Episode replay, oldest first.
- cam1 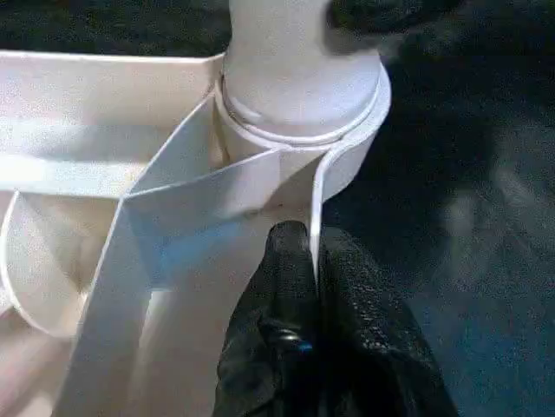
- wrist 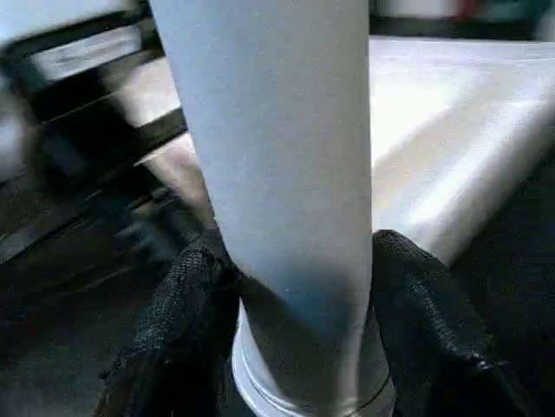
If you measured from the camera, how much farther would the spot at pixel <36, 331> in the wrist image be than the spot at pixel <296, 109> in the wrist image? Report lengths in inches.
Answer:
6.9 in
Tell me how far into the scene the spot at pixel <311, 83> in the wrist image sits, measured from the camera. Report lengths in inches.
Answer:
2.1 in
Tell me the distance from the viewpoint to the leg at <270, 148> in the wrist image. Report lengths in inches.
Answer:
2.3 in
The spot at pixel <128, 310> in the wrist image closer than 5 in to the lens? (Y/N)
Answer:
N
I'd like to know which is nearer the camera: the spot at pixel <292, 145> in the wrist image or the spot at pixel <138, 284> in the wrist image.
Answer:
the spot at pixel <292, 145> in the wrist image
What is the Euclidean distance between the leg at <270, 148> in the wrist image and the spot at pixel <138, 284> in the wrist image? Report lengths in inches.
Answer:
8.9 in
